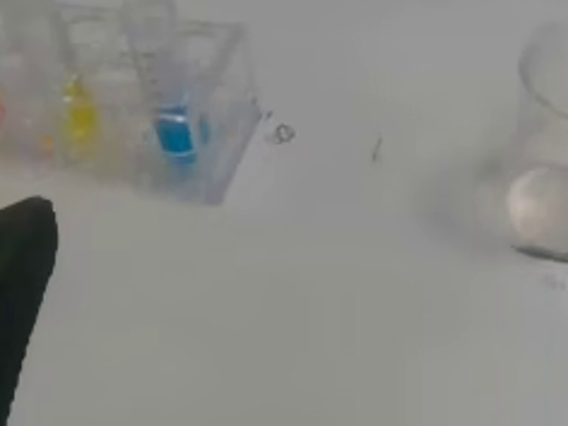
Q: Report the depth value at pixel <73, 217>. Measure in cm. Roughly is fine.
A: Approximately 48 centimetres.
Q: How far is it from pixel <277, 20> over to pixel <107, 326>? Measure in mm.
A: approx 276 millimetres
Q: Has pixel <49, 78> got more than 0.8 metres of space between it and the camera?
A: No
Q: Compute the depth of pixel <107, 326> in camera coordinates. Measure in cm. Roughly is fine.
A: 43 centimetres or so.
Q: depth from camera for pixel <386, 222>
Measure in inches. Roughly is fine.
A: Around 18 inches.
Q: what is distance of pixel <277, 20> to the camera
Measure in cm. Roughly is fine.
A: Looks like 59 centimetres.
